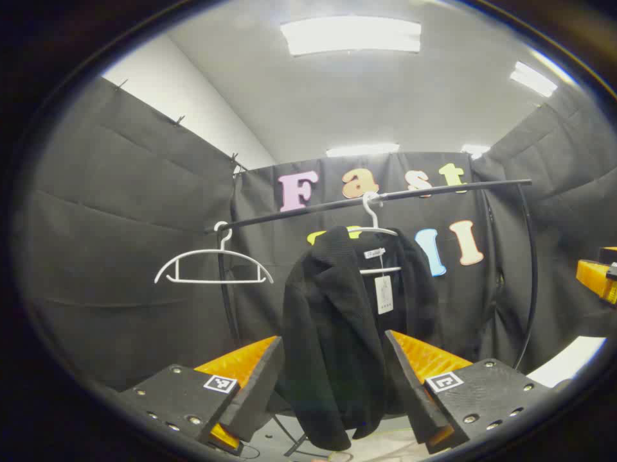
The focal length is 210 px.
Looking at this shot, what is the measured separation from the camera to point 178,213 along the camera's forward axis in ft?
3.245

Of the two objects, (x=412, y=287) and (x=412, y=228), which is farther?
(x=412, y=228)

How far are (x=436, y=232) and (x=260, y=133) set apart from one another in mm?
2937

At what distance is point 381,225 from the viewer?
1106 millimetres

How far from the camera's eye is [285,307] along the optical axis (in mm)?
327

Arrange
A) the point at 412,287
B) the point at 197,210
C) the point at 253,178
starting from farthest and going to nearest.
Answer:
the point at 253,178, the point at 197,210, the point at 412,287

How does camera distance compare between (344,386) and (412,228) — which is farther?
(412,228)

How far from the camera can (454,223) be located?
3.118ft

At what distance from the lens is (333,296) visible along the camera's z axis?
32.4 cm

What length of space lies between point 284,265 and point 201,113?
205.6 centimetres

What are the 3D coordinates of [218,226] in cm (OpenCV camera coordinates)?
(-28.4, -1.8, 60.7)

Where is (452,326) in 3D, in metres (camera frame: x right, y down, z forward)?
(0.710, 0.554, 0.736)

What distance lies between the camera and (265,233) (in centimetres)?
134.7

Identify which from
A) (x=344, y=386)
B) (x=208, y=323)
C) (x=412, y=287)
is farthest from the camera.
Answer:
(x=208, y=323)

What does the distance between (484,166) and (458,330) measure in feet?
4.244

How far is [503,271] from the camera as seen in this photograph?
70.7 cm

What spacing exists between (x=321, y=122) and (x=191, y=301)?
286.0 centimetres

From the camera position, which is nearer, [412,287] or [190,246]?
[412,287]

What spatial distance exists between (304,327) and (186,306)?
0.868 metres

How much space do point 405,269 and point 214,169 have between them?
1.467m

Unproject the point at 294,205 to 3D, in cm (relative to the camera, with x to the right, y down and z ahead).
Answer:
(-10.1, -20.2, 139.9)

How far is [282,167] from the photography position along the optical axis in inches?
61.52

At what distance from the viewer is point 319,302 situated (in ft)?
1.082
